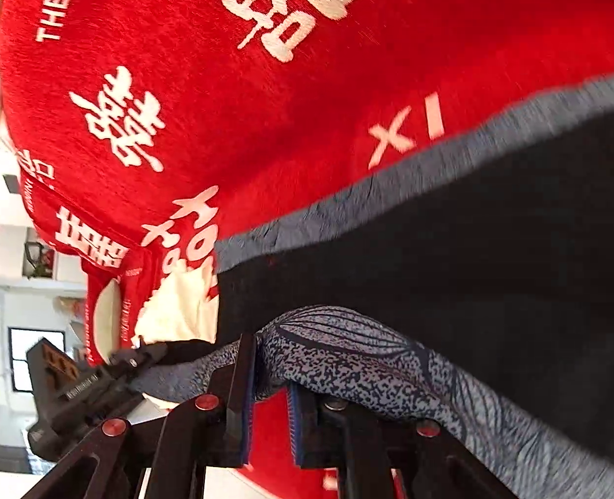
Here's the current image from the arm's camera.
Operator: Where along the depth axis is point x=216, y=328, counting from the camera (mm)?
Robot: That's 468 millimetres.
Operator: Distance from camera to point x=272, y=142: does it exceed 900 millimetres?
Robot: nope
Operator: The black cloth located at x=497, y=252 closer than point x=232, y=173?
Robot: yep
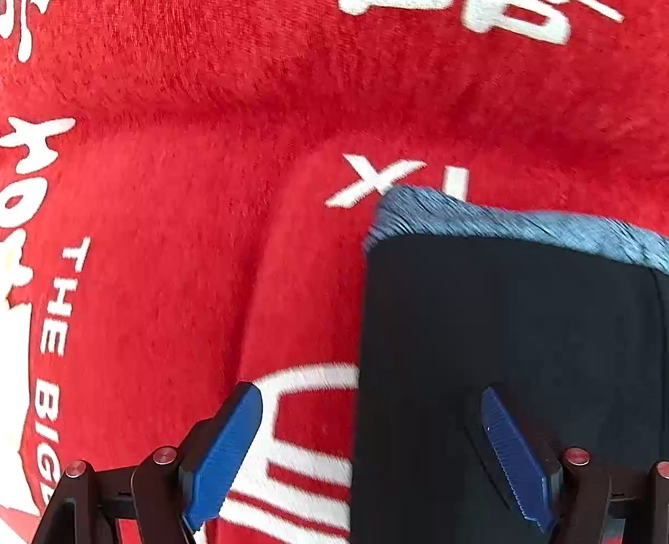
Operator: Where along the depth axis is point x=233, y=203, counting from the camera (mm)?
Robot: That's 279 millimetres.
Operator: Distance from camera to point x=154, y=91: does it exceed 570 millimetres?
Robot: nope
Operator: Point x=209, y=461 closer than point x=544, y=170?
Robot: yep
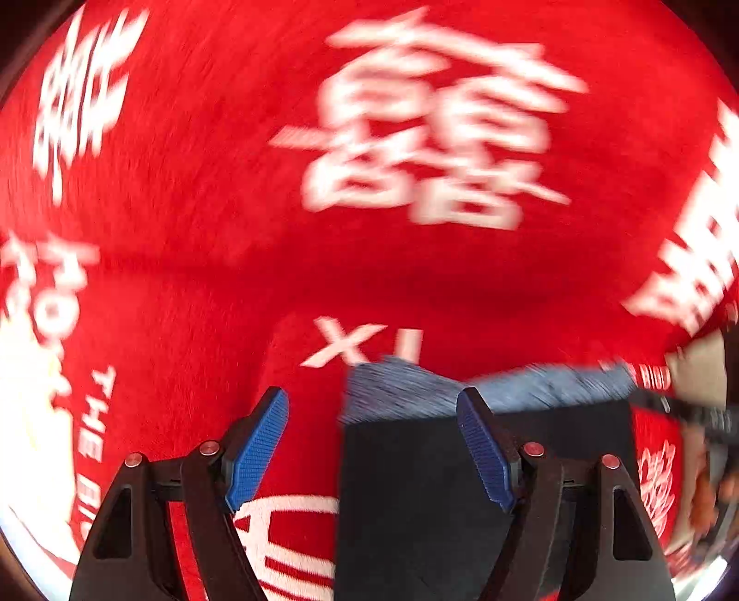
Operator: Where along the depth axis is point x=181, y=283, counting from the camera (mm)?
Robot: That's 288 millimetres.
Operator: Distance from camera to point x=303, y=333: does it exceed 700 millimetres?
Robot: nope
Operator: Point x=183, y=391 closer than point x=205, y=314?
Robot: yep
